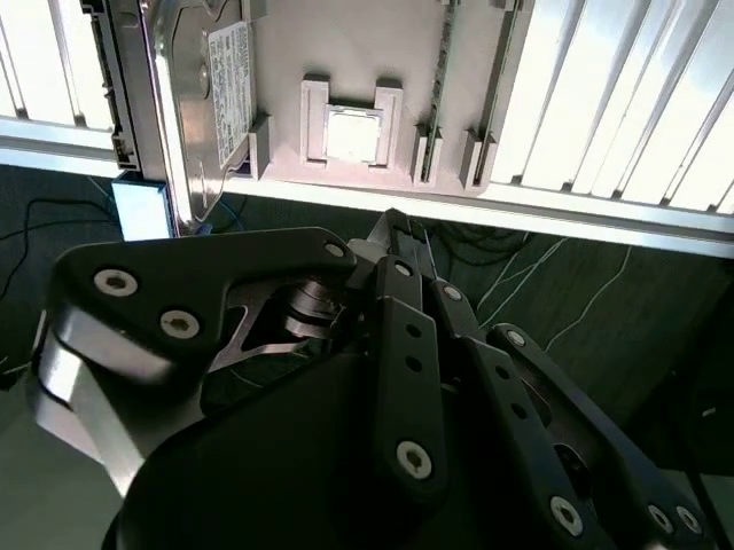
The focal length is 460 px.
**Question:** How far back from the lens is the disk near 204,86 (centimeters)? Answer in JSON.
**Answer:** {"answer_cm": 19.4}

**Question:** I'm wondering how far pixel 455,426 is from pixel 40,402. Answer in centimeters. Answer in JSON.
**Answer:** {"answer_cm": 7.5}

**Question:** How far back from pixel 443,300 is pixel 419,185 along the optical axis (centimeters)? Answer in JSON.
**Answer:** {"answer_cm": 18.8}

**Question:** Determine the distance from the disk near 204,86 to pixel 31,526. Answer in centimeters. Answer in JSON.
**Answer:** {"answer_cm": 155.6}

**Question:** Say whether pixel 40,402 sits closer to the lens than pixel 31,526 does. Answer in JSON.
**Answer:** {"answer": true}

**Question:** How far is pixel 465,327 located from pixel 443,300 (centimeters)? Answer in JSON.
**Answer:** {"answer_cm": 1.0}

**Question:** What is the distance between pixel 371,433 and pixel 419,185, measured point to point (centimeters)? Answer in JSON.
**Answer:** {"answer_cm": 25.9}

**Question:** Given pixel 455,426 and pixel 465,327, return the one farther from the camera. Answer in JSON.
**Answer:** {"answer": "pixel 465,327"}

